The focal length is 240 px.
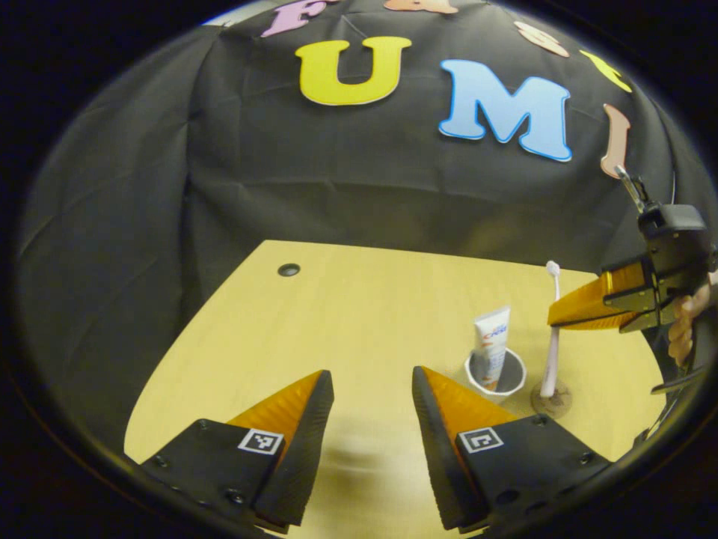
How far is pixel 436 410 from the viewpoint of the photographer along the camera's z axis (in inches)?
3.61

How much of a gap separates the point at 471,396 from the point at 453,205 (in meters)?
0.656

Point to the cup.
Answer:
(496,374)

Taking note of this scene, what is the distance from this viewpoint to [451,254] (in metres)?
0.725

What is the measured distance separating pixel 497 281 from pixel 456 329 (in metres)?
0.263

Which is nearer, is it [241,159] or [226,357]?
[226,357]

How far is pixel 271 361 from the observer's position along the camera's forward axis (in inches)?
13.75

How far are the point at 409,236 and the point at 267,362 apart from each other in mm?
560

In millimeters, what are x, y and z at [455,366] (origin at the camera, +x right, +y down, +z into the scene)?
(162, 187, 348)

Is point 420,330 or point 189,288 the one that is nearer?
point 420,330

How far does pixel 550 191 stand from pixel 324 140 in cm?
73.9

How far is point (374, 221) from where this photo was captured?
0.702m

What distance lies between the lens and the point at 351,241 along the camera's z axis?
74.7cm

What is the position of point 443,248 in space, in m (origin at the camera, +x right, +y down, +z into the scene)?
(0.269, -0.078, 0.717)

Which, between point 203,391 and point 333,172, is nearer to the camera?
point 203,391

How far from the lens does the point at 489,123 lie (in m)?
0.480

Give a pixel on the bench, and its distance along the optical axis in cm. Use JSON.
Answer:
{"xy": [357, 300], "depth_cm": 50.7}

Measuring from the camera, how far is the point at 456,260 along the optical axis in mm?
673

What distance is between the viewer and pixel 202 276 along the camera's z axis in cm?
89.8
